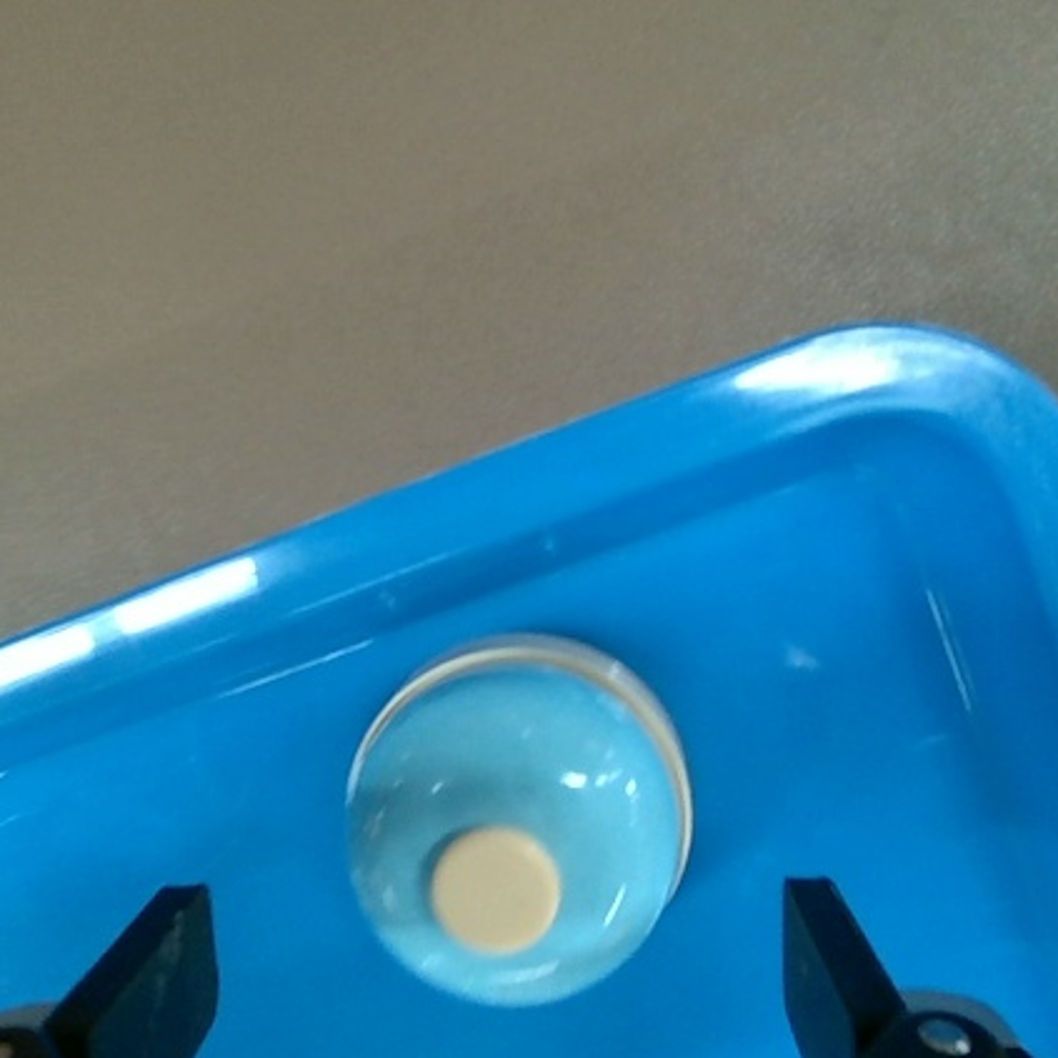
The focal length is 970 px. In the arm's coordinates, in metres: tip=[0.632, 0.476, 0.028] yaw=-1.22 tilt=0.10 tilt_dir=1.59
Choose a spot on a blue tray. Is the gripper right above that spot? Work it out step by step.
Blue tray: at (931, 368)
Going straight down, the gripper lands at: (496, 898)
Error right in the image ≈ 0.069 m
Error up in the image ≈ 0.088 m
Image right, in the arm's axes = (cos(yaw), sin(yaw)) = (cos(-1.22), sin(-1.22)) = (0.344, -0.939)
Image up, in the arm's axes = (-sin(yaw), cos(yaw)) = (0.939, 0.344)
Move = error right × image right + error up × image up = 0.069 × (0.344, -0.939) + 0.088 × (0.939, 0.344) = (0.106, -0.035) m
New position = tip + move = (0.632, 0.476) + (0.106, -0.035) = (0.738, 0.441) m
Length of the move = √(0.106² + (-0.035)²) = 0.112 m
Lined up (within 0.02 m)? 0.112 ≥ 0.02, so no
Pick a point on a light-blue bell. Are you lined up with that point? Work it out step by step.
Light-blue bell: at (518, 819)
Going straight down, the gripper lands at: (496, 898)
Error right in the image ≈ 0.005 m
Error up in the image ≈ 0.017 m
Image right, in the arm's axes = (cos(yaw), sin(yaw)) = (cos(-1.22), sin(-1.22)) = (0.344, -0.939)
Image up, in the arm's axes = (-sin(yaw), cos(yaw)) = (0.939, 0.344)
Move = error right × image right + error up × image up = 0.005 × (0.344, -0.939) + 0.017 × (0.939, 0.344) = (0.018, 0.001) m
New position = tip + move = (0.632, 0.476) + (0.018, 0.001) = (0.650, 0.477) m
Length of the move = √(0.018² + 0.001²) = 0.018 m
Lined up (within 0.02 m)? 0.018 < 0.02, so yes
